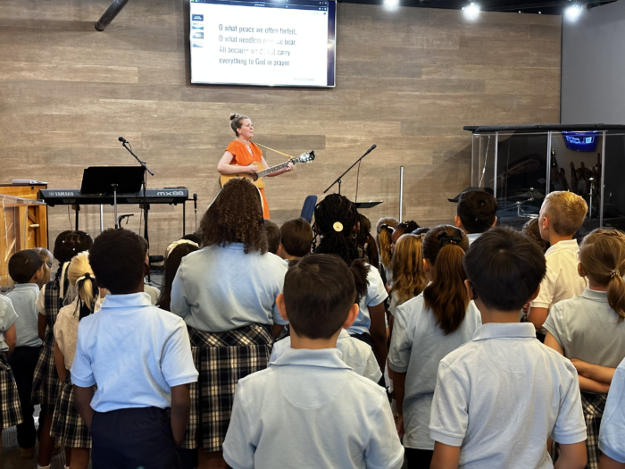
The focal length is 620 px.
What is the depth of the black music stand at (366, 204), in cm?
711.3
